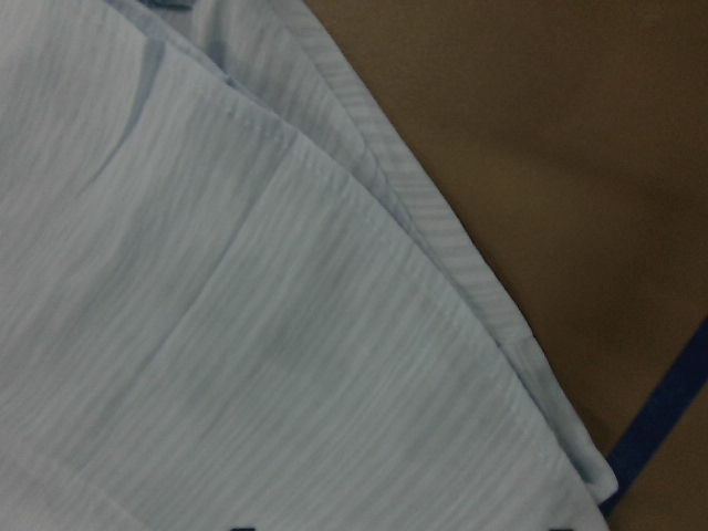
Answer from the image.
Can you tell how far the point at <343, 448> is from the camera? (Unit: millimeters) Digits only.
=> 170
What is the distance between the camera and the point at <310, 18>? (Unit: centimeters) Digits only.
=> 16.5
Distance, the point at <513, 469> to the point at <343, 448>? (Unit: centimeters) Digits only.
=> 5.4
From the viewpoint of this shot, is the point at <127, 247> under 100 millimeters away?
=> no
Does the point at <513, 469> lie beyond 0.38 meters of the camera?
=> no
